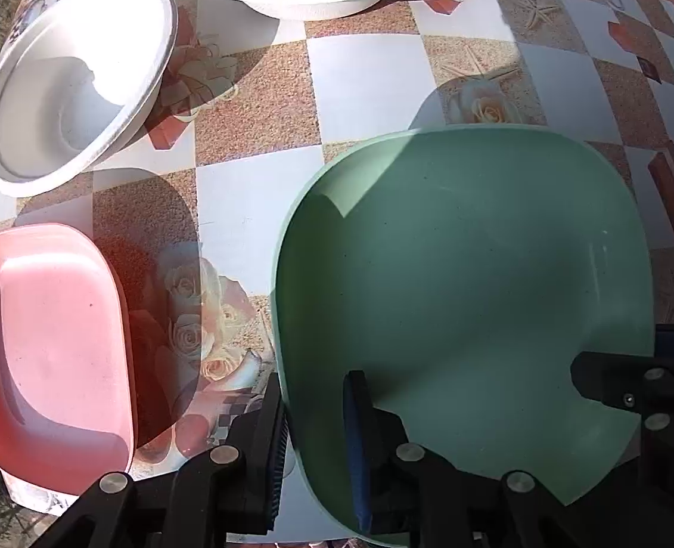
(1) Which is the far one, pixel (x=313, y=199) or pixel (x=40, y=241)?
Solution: pixel (x=40, y=241)
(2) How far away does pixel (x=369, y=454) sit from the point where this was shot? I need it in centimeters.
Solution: 7.7
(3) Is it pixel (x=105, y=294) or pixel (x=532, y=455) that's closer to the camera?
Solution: pixel (x=532, y=455)
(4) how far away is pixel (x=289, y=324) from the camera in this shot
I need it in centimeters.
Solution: 11.7
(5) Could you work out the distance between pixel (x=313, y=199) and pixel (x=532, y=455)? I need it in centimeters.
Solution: 13.1
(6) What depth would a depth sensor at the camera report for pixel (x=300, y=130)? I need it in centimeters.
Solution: 16.6
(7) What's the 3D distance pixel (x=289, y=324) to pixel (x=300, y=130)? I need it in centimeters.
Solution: 9.8
